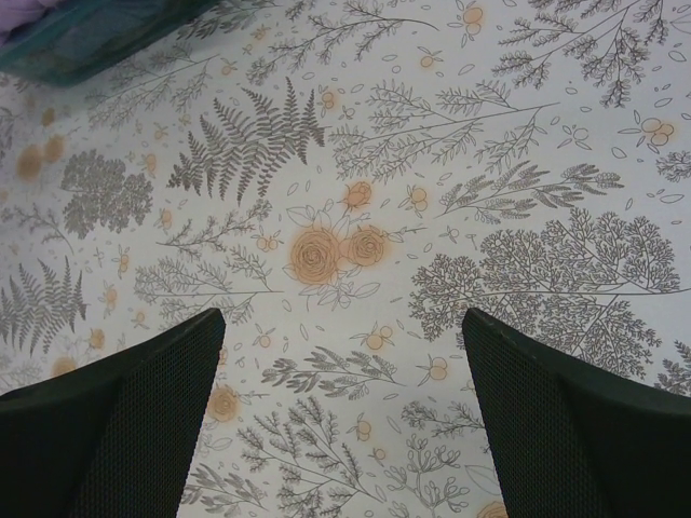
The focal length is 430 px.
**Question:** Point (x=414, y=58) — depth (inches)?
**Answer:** about 12.0 inches

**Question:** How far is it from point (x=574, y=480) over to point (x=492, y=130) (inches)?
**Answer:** about 9.7 inches

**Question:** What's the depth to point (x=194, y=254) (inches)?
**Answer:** about 14.3 inches

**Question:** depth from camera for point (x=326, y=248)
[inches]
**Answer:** about 12.5 inches

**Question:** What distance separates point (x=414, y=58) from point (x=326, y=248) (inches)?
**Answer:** about 6.0 inches

